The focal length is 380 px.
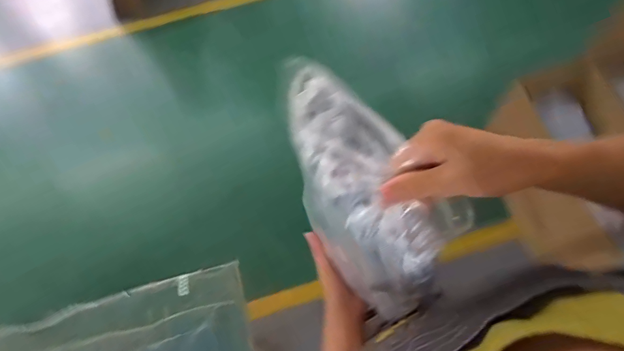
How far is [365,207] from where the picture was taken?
0.336m

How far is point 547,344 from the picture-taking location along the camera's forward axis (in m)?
0.233

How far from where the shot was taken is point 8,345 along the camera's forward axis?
2.012 ft

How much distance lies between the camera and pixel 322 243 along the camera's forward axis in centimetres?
52.5

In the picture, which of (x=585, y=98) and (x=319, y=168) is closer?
(x=319, y=168)

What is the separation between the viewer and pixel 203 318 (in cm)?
58.9

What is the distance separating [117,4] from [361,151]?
82.32 inches

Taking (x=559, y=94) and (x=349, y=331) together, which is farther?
(x=559, y=94)

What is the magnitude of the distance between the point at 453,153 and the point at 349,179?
0.096m

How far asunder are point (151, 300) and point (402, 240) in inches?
18.77

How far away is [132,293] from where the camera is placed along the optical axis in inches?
24.48

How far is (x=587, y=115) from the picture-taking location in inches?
52.99

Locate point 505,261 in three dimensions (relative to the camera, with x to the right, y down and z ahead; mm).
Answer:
(590, 262, 1168)

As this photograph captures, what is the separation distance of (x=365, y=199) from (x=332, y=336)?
9.28 inches

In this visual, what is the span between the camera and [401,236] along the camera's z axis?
304 mm

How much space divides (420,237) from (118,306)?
0.534 meters

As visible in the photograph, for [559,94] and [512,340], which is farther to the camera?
[559,94]

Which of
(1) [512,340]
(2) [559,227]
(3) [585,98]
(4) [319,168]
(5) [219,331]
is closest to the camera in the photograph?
(1) [512,340]

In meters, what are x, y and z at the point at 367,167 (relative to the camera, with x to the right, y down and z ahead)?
(0.048, -0.007, 0.330)

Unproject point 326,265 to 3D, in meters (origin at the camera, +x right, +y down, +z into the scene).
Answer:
(0.020, 0.122, 0.520)

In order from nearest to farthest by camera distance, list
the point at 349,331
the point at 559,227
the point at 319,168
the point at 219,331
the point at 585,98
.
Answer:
the point at 319,168, the point at 349,331, the point at 219,331, the point at 559,227, the point at 585,98

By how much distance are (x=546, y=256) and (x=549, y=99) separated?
67.6 centimetres

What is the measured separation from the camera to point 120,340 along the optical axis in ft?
1.954
